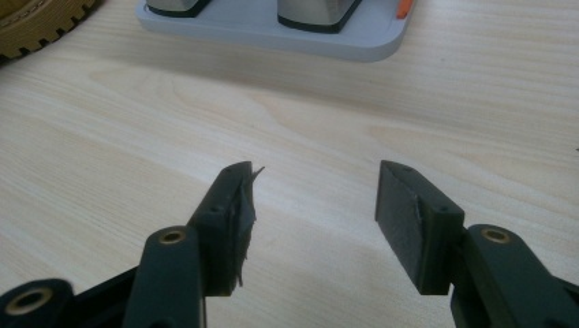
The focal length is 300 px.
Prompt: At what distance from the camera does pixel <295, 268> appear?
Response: roughly 14.5 centimeters

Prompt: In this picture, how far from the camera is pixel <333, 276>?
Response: roughly 13.9 centimeters

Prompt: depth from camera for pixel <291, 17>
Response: roughly 20.4 centimeters

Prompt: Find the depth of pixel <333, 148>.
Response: roughly 17.2 centimeters

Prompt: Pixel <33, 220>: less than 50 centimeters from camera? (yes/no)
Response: yes

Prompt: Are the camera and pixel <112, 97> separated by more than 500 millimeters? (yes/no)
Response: no

